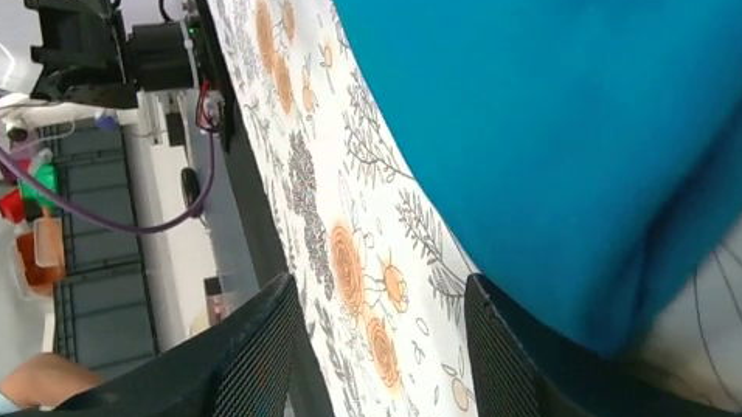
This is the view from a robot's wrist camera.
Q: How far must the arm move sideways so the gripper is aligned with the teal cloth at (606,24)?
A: Right: 0.035 metres.
